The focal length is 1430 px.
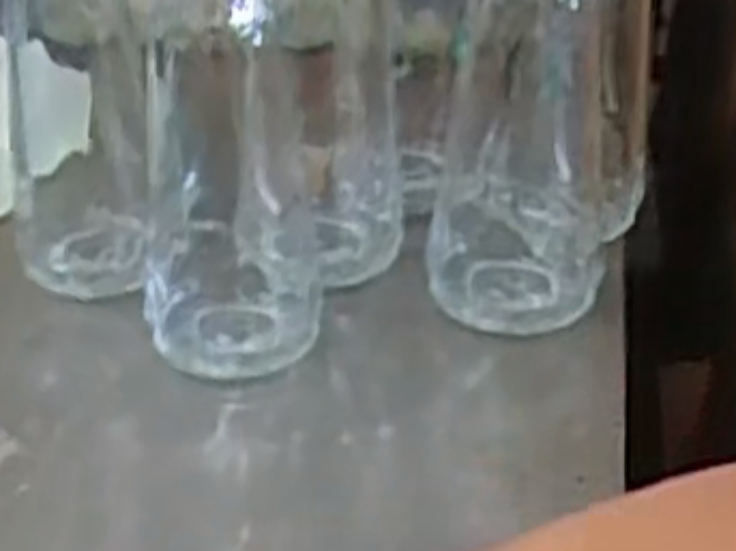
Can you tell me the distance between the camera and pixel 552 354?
58.2 cm

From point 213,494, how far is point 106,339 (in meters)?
0.102

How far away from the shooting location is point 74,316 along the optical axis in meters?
0.589

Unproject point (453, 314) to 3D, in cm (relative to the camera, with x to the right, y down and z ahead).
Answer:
(3.5, 1.6, 59.2)

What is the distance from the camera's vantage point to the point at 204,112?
54.9 centimetres

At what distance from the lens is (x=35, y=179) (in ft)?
1.916

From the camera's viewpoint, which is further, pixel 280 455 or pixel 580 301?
pixel 580 301

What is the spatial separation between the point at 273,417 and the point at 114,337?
0.084 meters

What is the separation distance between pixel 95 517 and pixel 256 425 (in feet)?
0.238

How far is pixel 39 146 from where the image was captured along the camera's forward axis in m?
0.576

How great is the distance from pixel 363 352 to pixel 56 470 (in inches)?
5.32

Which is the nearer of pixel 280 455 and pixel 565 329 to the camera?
pixel 280 455

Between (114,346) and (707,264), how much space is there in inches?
23.68

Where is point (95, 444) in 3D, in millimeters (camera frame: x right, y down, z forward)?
(-103, 64, 532)

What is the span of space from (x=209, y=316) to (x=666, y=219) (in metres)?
0.568

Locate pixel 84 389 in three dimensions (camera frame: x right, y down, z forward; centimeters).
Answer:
(-11.3, 4.5, 56.3)

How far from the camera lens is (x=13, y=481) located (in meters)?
0.511

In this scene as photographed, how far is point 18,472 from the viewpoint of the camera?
0.513 metres

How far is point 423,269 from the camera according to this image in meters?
0.615

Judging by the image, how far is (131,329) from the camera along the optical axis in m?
0.577
